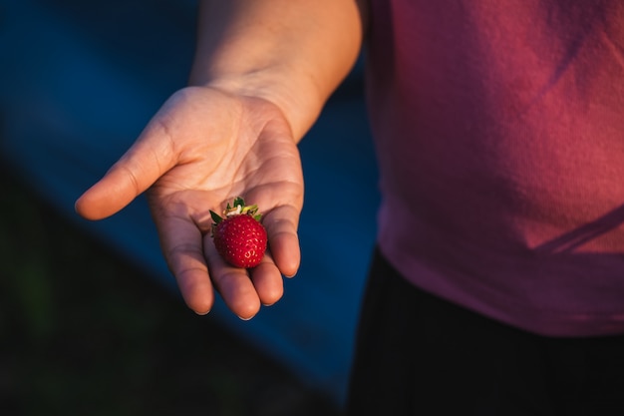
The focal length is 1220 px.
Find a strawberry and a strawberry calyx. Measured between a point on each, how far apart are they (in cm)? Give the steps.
Strawberry: at (239, 234), depth ≈ 59.5 cm
Strawberry calyx: at (235, 210), depth ≈ 63.7 cm
Difference across the image ≈ 1.2 cm
Depth difference = 63.7 − 59.5 = 4.2 cm
Distance = √(difference across the image² + depth difference²) = √(1.2² + 4.2²) = 4.4 cm
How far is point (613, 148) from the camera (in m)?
0.609
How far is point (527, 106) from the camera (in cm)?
62.4
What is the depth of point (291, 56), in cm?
67.1
